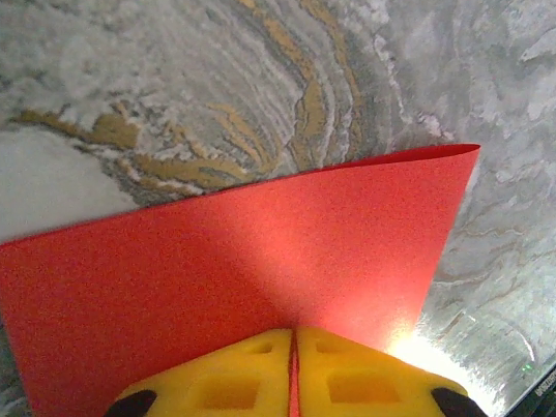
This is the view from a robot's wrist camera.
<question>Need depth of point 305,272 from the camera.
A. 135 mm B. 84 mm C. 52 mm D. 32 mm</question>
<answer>B.</answer>
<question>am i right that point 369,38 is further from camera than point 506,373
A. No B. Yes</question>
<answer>A.</answer>
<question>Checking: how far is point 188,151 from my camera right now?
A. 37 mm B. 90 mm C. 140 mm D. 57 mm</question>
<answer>D.</answer>
